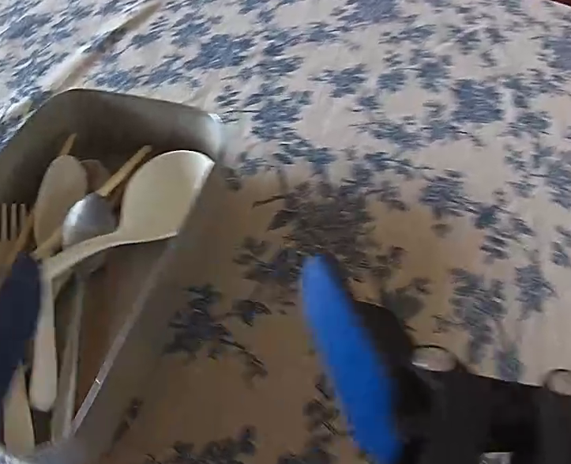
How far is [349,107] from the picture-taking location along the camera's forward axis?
366 millimetres

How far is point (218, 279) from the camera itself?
0.265 metres

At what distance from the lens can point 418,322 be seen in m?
0.256

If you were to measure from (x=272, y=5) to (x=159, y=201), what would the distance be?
0.299 m

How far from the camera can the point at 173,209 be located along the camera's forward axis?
0.268 m

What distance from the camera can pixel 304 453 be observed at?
0.210 m

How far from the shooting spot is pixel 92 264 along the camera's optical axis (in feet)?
0.825

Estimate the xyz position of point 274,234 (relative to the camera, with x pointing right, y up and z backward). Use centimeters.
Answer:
(-0.6, -0.1, -28.7)

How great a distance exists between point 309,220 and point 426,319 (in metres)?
0.094

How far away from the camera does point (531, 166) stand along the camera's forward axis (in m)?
0.338

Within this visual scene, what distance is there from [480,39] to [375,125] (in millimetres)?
204

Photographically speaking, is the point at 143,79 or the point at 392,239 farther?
the point at 143,79

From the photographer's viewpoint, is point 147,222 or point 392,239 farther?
point 392,239

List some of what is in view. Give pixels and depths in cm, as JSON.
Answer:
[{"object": "white ladle-like spoon", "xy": [161, 196], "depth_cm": 27.1}, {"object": "pale fork", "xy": [9, 230], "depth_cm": 24.9}, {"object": "metal spoon", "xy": [88, 219], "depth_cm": 24.7}]

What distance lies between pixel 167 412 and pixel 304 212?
0.471 ft

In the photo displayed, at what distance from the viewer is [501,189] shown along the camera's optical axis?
321 mm

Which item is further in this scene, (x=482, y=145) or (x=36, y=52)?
(x=36, y=52)

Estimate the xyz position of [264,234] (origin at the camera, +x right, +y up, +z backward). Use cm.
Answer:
(-1.2, -0.1, -28.7)
